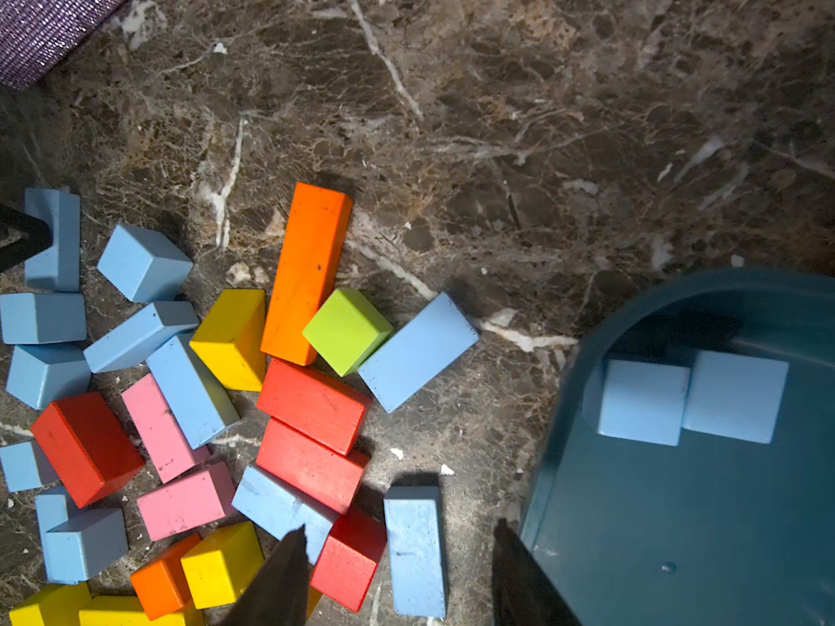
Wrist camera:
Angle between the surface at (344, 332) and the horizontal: 1 deg
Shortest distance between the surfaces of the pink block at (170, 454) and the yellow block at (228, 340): 3.9 cm
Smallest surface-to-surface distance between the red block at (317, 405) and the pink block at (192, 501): 5.0 cm
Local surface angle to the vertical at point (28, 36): 31 deg
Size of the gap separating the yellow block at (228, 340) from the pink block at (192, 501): 4.6 cm
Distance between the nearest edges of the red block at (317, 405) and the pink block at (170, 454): 5.5 cm
